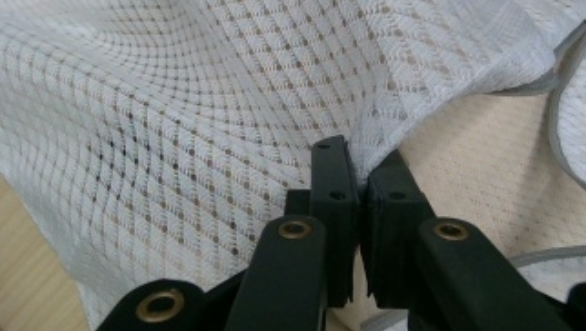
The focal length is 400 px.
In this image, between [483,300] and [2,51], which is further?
[2,51]

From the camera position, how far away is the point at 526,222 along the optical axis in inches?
6.99

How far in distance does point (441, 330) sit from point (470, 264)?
0.49 inches

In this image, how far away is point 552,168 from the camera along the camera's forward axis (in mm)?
187

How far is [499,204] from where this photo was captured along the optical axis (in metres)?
0.18

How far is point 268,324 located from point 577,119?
214mm

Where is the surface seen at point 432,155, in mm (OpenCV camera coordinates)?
(73, -5, 200)

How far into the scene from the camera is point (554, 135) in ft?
0.63

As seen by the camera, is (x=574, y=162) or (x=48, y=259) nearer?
(x=574, y=162)

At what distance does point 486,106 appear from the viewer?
21.0cm

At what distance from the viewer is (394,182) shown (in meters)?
0.09

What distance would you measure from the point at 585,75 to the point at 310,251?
0.698 feet

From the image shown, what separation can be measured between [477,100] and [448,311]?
0.18 meters

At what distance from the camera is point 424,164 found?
19.8cm

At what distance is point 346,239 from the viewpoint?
0.270 feet

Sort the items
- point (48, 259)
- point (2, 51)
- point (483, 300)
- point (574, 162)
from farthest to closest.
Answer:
point (48, 259)
point (574, 162)
point (2, 51)
point (483, 300)

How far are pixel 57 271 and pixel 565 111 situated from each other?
0.27 meters

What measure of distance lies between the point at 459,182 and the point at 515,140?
4.0 centimetres

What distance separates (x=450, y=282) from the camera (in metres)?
0.06

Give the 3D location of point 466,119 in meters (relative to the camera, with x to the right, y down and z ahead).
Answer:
(0.095, -0.025, 0.208)

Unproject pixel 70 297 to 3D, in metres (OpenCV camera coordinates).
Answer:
(-0.106, 0.063, 0.196)

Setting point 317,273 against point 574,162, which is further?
point 574,162

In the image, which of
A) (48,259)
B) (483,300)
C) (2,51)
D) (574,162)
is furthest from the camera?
(48,259)
